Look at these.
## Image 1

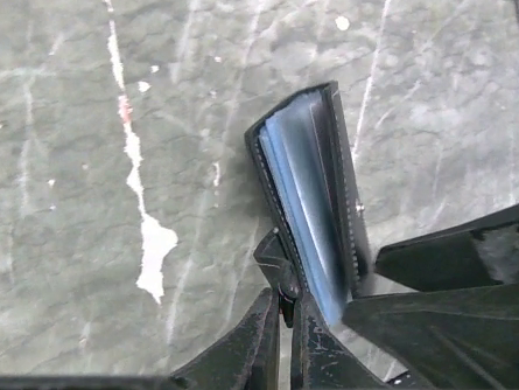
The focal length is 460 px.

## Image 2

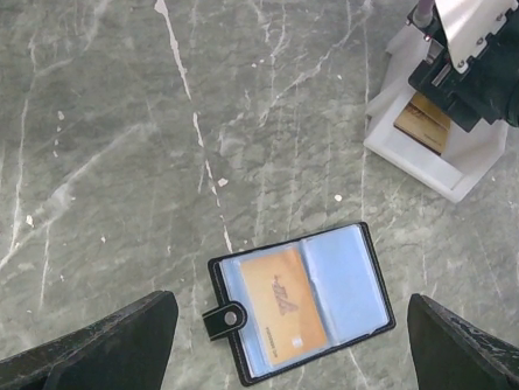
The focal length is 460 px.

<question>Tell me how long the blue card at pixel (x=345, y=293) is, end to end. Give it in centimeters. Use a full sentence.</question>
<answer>Lengthwise, the blue card at pixel (x=345, y=293) comes in at around 9 centimeters.</answer>
